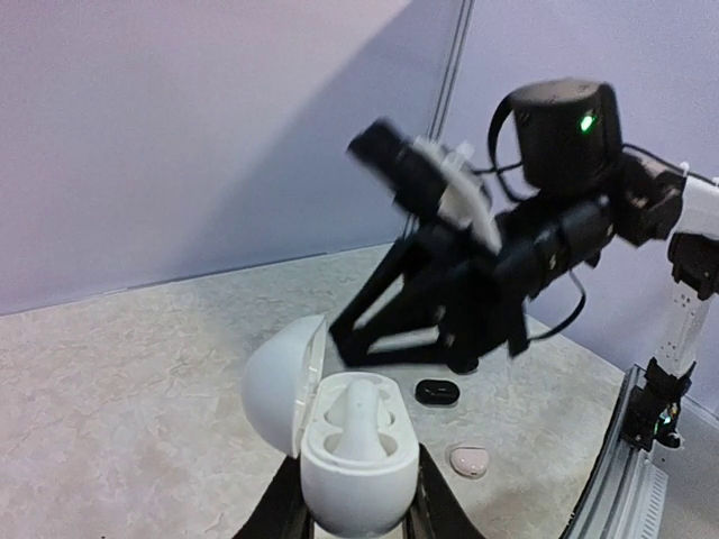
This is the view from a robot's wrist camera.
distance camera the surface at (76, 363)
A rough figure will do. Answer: 41 centimetres
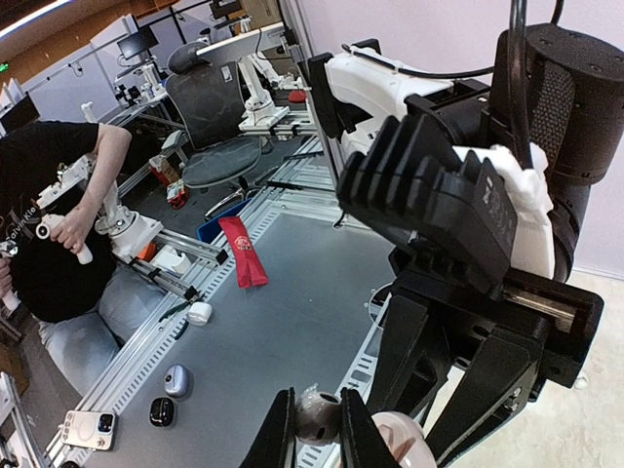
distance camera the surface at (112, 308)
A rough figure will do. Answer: 78 centimetres
